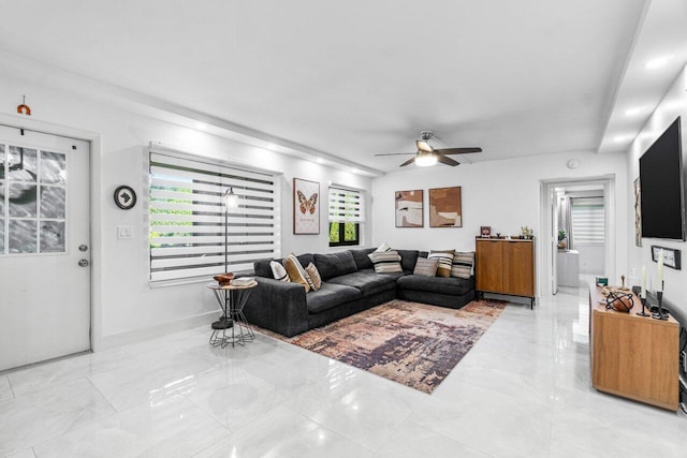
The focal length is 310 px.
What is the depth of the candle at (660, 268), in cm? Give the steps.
Edges: (661, 249), (659, 292)
Physical size ≈ 29.5 cm
Apparent size = √((661 - 659)² + (292 - 249)²) = 43 px
Distance = focal length × physical size / apparent size = 310 × 29.5 / 43 = 212.7 cm
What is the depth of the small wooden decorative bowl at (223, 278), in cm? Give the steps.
Edges: (214, 280), (234, 276)
Physical size ≈ 21.7 cm
Apparent size = √((234 - 214)² + (280 - 276)²) = 20 px
Distance = focal length × physical size / apparent size = 310 × 21.7 / 20 = 336.4 cm
